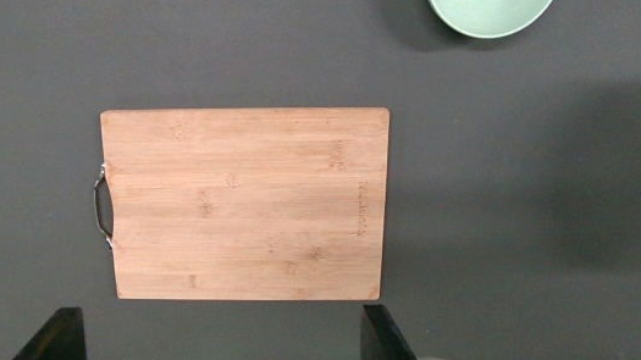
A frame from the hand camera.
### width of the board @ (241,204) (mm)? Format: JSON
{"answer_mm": 324}

